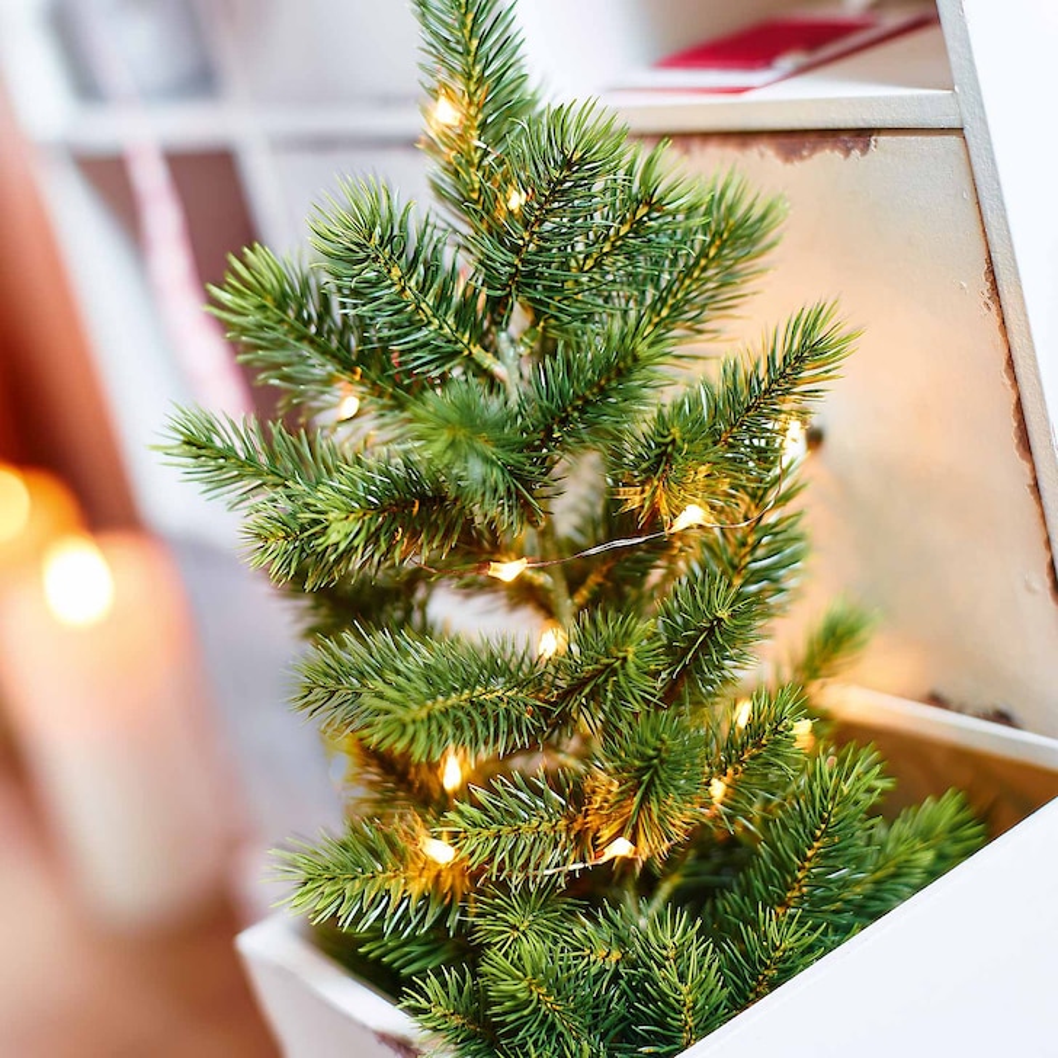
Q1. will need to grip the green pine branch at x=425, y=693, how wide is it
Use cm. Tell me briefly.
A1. Around 4.8 cm, I'd say.

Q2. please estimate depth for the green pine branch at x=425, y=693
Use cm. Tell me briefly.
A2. About 74.9 cm.

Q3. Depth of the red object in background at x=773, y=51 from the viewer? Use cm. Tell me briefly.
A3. 93.3 cm, roughly.

